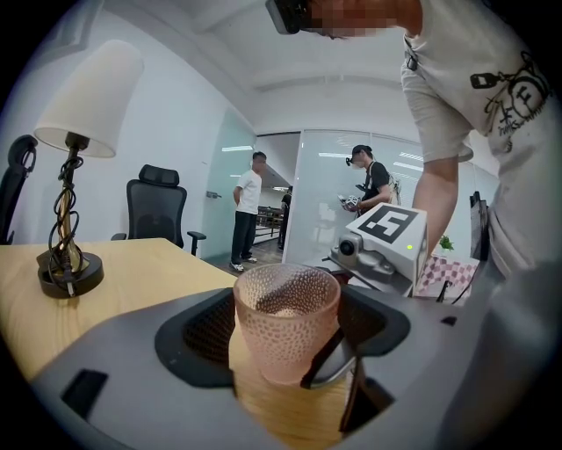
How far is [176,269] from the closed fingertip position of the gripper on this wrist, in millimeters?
278

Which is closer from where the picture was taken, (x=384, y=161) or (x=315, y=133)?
(x=384, y=161)

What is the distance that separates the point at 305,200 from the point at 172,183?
164.7 cm

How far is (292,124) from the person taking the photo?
195.7 centimetres

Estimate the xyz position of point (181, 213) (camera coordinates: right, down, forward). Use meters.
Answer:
(-0.913, -0.097, 1.016)

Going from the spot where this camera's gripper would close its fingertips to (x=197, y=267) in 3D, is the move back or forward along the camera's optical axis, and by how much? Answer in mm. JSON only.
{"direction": "forward", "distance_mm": 165}

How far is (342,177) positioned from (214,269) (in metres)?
1.971

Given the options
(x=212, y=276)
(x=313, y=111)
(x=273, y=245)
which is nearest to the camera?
(x=212, y=276)

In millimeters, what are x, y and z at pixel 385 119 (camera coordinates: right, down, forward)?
(1634, -1693, 1488)

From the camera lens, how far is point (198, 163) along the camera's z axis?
135.5cm

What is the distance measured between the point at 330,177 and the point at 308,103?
4.826 feet

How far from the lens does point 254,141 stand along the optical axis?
7.149 ft

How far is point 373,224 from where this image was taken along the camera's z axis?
135 mm

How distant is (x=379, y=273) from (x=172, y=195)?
54.73 inches

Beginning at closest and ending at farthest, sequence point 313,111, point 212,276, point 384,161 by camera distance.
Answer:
point 212,276 < point 384,161 < point 313,111

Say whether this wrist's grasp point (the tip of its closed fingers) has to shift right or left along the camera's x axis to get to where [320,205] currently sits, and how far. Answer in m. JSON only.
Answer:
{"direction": "right", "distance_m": 0.526}

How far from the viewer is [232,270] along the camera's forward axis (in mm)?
1788

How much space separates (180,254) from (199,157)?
61.20 inches

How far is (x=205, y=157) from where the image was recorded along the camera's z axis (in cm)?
143.3

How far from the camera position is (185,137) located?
1126 mm

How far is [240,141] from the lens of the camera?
6.188 ft

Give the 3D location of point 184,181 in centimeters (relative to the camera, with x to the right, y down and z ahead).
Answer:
(-111.2, -47.9, 126.0)

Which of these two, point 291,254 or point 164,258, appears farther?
point 291,254

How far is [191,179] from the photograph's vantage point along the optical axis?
1.337m

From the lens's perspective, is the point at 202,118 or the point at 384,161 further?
the point at 384,161

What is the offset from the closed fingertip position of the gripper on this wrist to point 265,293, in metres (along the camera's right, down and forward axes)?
(-0.024, 0.008, 0.000)

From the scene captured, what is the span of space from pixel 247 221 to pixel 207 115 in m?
1.551
